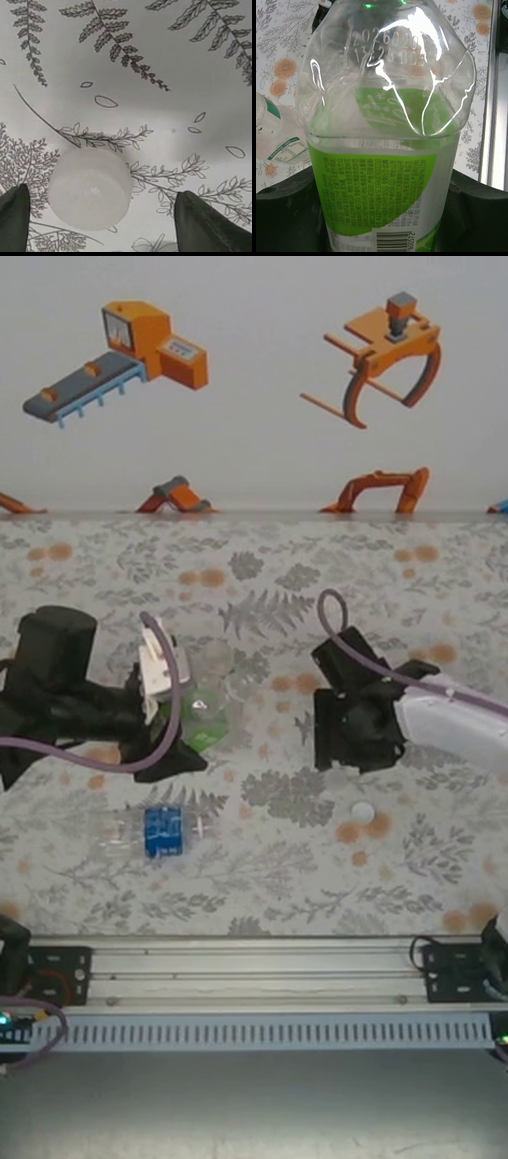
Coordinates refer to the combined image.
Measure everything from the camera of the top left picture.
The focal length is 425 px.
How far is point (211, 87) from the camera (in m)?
0.145
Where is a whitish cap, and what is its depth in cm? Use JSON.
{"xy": [90, 189], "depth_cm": 15.5}
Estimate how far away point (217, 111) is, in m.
0.150
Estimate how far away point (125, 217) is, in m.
0.179
